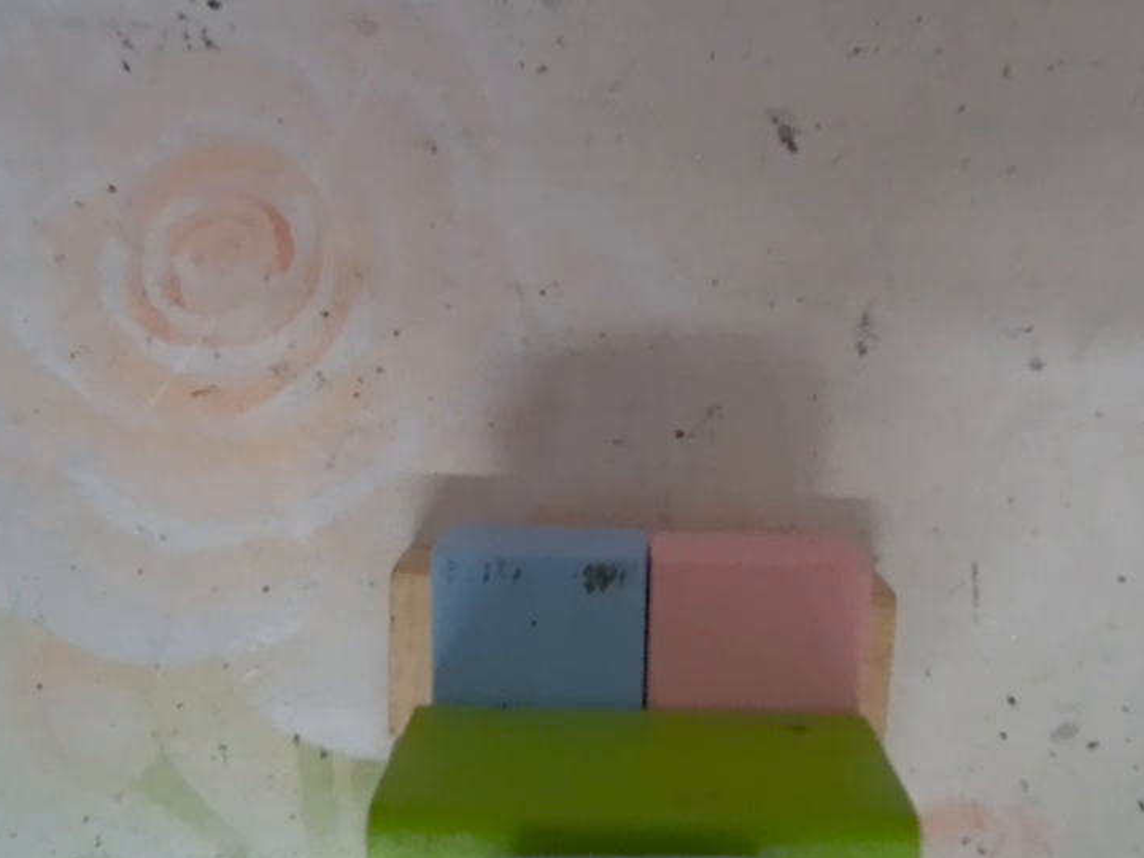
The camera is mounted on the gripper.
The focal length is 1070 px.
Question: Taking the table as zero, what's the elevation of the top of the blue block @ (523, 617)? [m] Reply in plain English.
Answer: Its top is 0.030 m up.

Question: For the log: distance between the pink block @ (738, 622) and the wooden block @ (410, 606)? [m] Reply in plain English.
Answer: About 0.048 m, straight-line.

